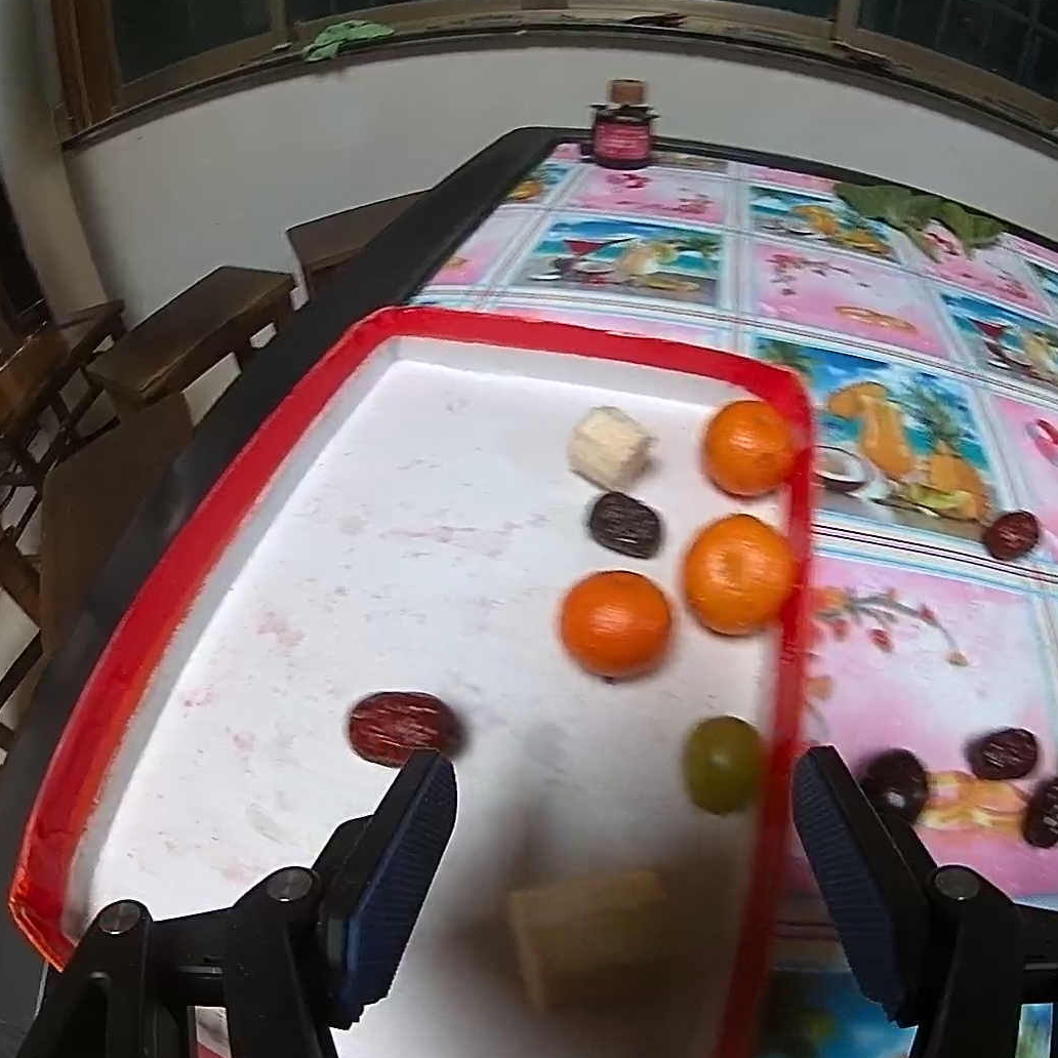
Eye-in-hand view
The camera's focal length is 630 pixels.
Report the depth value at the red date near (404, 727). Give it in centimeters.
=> 16.1 cm
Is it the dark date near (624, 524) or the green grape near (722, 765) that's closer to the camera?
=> The green grape
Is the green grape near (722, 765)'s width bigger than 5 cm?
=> No
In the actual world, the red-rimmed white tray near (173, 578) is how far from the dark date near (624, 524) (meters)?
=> 0.160 m
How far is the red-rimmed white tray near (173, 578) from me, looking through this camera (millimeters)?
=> 179 mm
